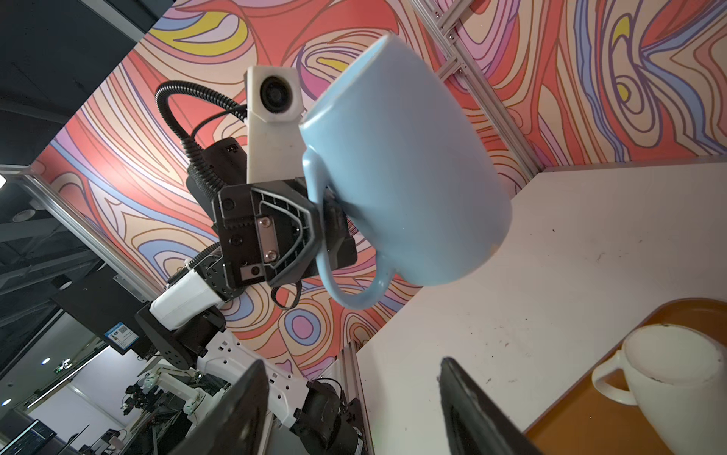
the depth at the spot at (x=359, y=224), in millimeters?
~132 millimeters
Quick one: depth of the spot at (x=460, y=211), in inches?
~4.5 inches
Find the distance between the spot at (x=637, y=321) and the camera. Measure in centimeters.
~32.0 centimeters
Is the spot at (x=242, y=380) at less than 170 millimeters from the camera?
yep
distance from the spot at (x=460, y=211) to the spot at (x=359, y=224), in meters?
~0.048 meters
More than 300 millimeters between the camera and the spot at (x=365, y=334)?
yep
